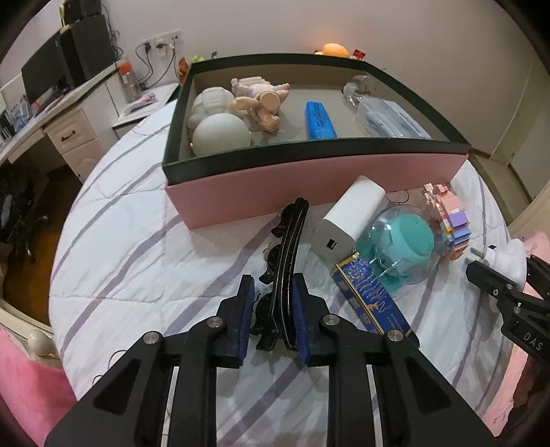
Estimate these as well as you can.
Straight-line distance, the white ball at column 220, row 136 to the bed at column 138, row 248: 10.2 cm.
For the white charger, the width is 2.2 cm.
From where the picture was taken, the bed is about 13.3 cm away.
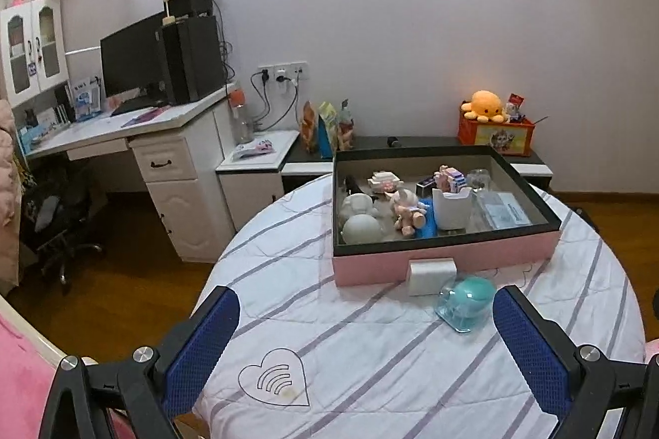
Straight-line distance, the pink box at column 446, row 251 to the round worktop at column 370, row 394: 16.7 cm.
From where the picture was taken, the pink box is about 31.8 cm away.
